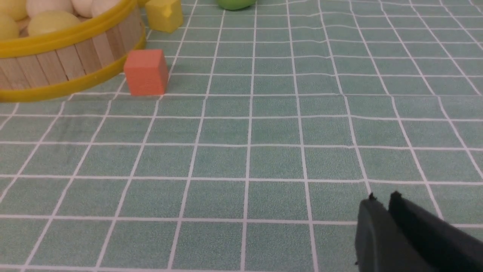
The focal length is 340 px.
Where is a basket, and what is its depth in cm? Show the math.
Pixel: (56, 63)
Endpoints: (61, 30), (82, 90)
Size in the image = √((82 − 61)² + (90 − 30)²) = 64 px
Actual size ≈ 6.8 cm
Depth = focal length × actual size ÷ size in the image = 340 × 6.8 ÷ 64 = 36.1 cm
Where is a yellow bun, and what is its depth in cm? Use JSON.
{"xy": [51, 21], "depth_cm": 37.1}
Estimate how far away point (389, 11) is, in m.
0.510
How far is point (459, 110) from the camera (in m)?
0.344
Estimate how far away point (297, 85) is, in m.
0.381
